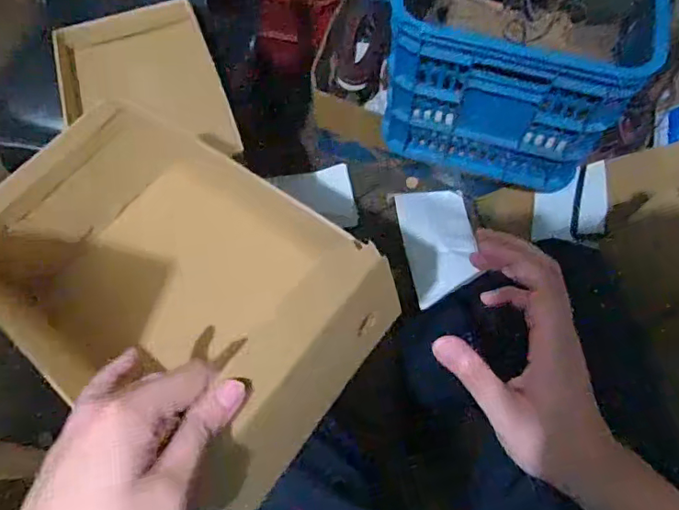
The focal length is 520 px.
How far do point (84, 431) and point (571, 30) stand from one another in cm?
66.3

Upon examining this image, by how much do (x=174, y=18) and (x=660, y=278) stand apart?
2.757ft

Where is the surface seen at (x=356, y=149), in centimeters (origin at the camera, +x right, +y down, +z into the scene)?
(4.0, -23.5, 113.3)

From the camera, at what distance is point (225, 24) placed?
1022mm

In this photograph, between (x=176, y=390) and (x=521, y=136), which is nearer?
(x=176, y=390)

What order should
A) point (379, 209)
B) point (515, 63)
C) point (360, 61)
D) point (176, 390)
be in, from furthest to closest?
point (379, 209), point (360, 61), point (515, 63), point (176, 390)

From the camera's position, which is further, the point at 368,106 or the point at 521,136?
the point at 368,106

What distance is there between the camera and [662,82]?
0.93 m

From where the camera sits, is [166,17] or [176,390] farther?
[166,17]

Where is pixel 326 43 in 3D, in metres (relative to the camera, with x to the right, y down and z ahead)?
(-0.025, -0.430, 1.032)

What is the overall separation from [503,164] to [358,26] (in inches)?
16.94

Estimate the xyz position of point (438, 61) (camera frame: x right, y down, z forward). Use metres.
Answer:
(0.138, -0.269, 0.695)

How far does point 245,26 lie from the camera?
1026mm

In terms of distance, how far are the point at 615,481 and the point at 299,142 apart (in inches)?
37.10

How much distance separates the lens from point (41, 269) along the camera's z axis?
21.02 inches

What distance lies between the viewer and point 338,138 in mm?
1129

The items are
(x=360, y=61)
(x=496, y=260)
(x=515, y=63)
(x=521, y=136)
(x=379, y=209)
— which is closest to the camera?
(x=496, y=260)

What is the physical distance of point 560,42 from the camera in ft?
2.05

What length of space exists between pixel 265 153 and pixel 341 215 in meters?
0.22

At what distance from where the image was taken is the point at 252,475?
1.436ft

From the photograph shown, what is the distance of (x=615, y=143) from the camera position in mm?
919

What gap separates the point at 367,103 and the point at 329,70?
0.10 meters

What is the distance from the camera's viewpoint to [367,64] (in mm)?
1030
